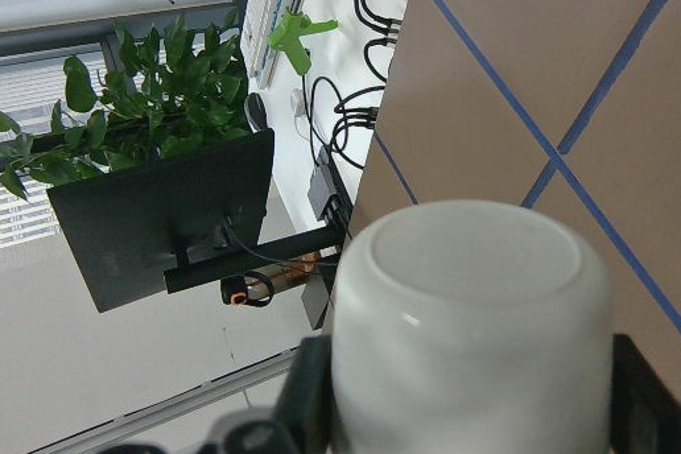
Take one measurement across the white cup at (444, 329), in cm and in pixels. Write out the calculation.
Actual size: about 5.3 cm
Endpoints: (334, 329), (610, 329)
Size in pixels = 610 - 334 = 276 px
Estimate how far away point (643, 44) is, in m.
0.378
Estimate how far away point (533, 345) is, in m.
0.105
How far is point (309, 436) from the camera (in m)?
0.119
